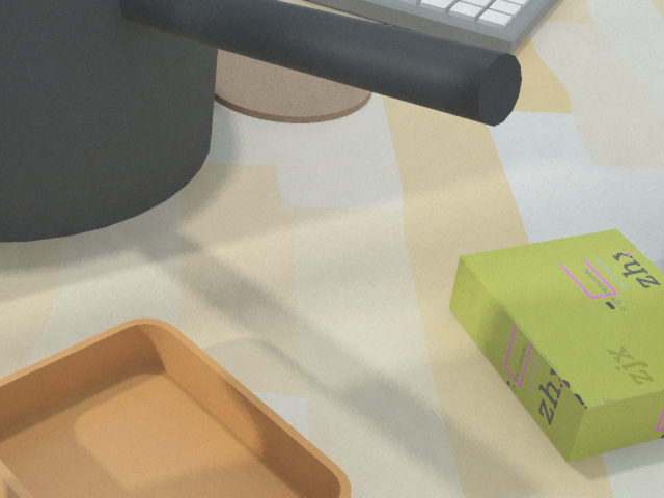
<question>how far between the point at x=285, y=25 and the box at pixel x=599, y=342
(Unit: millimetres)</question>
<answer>162mm</answer>
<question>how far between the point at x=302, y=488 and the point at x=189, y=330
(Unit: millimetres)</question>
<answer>94mm</answer>
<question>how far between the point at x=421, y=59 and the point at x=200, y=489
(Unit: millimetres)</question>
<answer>156mm</answer>
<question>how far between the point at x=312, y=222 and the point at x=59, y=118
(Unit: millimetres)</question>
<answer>125mm</answer>
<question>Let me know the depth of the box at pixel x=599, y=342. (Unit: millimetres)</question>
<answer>405mm</answer>
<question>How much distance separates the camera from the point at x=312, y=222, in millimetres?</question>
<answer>499mm</answer>
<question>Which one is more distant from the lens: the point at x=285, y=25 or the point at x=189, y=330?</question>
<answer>the point at x=189, y=330</answer>
